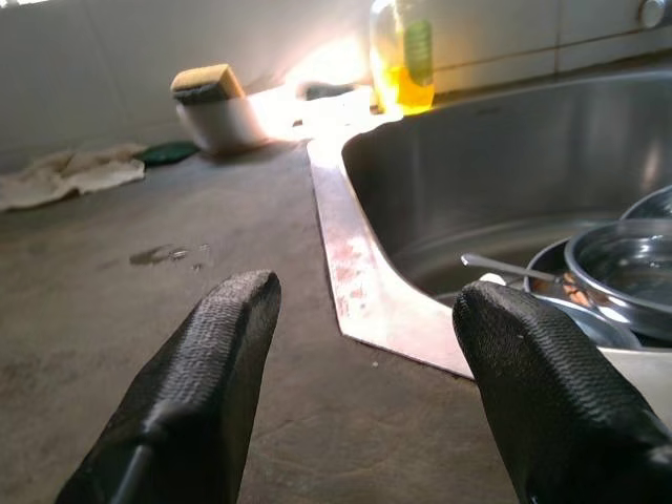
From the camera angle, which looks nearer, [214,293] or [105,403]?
[214,293]

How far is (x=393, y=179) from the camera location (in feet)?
1.638

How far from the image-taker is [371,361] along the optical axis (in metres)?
0.140

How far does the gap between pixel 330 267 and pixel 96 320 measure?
11.3 centimetres

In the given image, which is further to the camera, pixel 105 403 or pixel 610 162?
pixel 610 162

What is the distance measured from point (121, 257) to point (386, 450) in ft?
0.730

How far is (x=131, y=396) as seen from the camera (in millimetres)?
61

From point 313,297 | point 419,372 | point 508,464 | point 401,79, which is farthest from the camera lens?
point 401,79

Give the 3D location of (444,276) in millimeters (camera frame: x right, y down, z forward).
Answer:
(121, 33, 492)

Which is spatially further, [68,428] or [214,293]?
[68,428]

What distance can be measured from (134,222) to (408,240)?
0.298m

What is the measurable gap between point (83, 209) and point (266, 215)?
21.4cm

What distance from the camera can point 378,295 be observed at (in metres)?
0.172

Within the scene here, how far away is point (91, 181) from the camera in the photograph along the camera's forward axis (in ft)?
1.536

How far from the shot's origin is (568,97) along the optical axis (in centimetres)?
52.1

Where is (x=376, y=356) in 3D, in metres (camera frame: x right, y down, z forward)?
(0.012, 0.036, 0.142)

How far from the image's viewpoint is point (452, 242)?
0.536m

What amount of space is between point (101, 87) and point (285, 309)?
1.703 feet

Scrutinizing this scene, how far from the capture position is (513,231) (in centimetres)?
55.1

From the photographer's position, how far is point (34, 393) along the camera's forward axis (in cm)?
15.9

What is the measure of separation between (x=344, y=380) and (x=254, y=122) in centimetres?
38.4

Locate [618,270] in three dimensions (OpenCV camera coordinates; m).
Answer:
(0.270, 0.022, 0.411)

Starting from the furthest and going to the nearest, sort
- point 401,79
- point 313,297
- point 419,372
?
point 401,79 → point 313,297 → point 419,372
